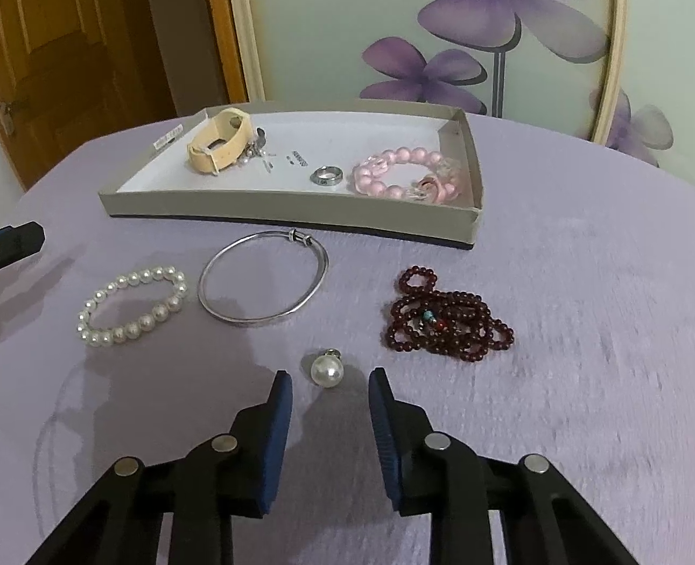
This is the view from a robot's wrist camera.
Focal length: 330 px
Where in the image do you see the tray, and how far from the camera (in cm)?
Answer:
289,210, 19.3 cm
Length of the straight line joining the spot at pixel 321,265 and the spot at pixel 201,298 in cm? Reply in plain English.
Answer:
The vector from the spot at pixel 321,265 to the spot at pixel 201,298 has a length of 6.8 cm.
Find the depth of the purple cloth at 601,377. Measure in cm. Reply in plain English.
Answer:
The distance between the camera and the purple cloth at 601,377 comes out to 12.3 cm.
